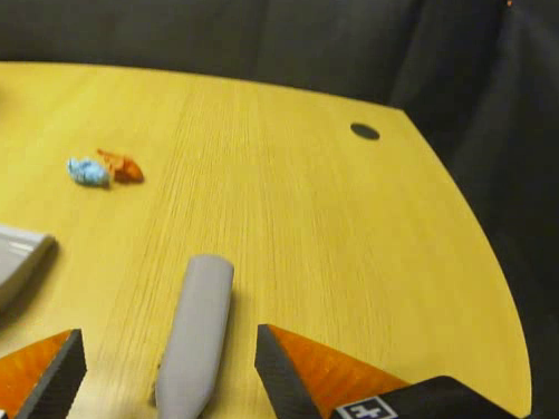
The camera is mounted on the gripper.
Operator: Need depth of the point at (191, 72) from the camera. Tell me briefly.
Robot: 621 millimeters.
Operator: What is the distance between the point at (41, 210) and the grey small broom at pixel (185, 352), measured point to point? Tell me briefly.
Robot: Roughly 241 millimeters.
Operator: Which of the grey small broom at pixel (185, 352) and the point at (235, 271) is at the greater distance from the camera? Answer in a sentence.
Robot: The point at (235, 271), it's more distant.
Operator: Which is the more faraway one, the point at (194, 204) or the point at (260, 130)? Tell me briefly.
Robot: The point at (260, 130), by depth.
